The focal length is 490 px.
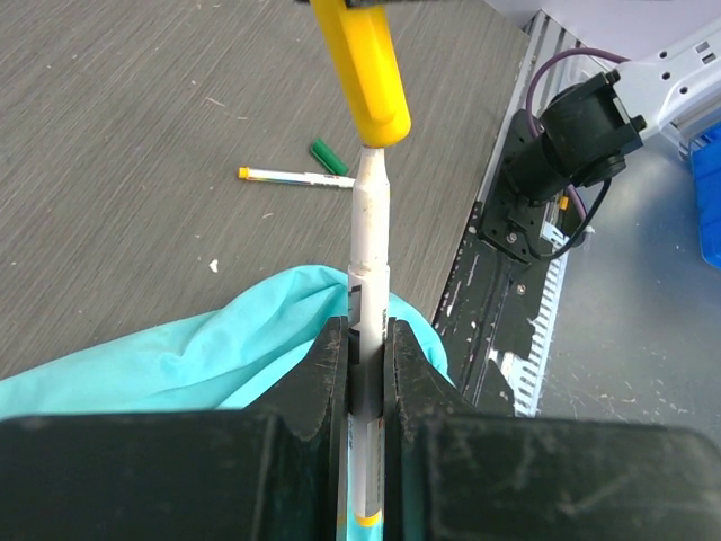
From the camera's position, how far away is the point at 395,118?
9.0 centimetres

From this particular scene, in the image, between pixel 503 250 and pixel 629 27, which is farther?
pixel 629 27

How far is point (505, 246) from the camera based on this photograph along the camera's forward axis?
50.3 centimetres

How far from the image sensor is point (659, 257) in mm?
615

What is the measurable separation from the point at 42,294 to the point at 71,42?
212mm

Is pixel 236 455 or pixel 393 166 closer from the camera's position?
pixel 236 455

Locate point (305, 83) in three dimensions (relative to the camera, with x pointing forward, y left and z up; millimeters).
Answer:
(479, 53, 183)

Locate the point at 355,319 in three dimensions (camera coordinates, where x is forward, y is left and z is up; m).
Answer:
(0.114, 0.001, -0.011)

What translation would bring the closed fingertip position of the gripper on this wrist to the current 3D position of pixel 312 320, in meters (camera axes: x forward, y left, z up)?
(0.228, 0.037, -0.020)

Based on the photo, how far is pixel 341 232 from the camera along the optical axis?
440mm

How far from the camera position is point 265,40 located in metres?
0.476

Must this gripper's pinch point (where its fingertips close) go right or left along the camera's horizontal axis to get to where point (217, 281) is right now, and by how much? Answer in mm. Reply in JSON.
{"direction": "left", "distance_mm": 111}

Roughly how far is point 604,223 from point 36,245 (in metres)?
0.585

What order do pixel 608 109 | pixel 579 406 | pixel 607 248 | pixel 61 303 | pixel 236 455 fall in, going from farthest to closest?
pixel 607 248 → pixel 579 406 → pixel 608 109 → pixel 61 303 → pixel 236 455

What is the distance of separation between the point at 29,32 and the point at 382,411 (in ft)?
1.425

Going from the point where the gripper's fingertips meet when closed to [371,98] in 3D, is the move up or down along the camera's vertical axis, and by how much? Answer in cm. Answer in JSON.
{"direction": "up", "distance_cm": 5.0}

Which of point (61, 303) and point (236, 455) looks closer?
point (236, 455)

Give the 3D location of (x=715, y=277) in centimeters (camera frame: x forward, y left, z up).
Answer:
(65.4, -48.8, -1.0)

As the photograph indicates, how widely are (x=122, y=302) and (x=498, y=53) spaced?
1.755 feet

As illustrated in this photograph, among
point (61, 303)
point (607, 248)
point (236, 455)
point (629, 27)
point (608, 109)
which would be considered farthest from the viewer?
point (629, 27)

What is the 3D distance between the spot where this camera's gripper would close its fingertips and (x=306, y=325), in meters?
0.230

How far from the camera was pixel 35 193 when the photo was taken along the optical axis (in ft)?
1.143

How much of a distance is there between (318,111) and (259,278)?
0.184 metres

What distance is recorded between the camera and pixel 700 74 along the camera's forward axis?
14.72 inches

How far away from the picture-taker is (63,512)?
0.031m

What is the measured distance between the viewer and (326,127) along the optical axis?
0.471 metres

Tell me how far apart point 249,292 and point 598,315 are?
0.391 m
